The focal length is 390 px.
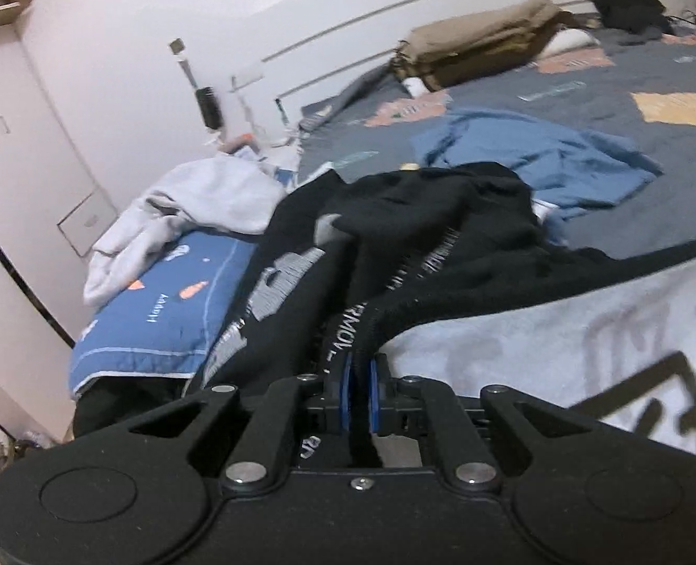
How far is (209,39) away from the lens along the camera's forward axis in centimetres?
132.2

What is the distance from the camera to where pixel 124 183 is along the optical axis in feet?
5.654

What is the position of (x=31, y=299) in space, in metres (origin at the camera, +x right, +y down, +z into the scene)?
(-1.282, 0.085, 1.206)

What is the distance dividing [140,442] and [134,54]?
6.179 ft

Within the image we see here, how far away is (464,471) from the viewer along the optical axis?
0.059 metres

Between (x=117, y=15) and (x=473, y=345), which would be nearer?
(x=473, y=345)

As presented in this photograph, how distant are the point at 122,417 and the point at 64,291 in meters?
1.166

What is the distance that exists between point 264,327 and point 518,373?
126mm

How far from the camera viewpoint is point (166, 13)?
4.072ft

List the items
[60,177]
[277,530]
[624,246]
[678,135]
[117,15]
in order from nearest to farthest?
[277,530] < [624,246] < [678,135] < [117,15] < [60,177]

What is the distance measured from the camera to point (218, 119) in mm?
1527

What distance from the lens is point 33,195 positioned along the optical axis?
1.291 meters

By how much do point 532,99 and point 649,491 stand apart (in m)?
0.927

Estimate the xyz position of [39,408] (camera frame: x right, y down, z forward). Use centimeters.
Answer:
(-119.2, 49.9, 110.7)

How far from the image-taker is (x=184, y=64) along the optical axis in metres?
1.384

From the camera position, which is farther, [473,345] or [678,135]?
[678,135]

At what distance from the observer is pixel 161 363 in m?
0.544
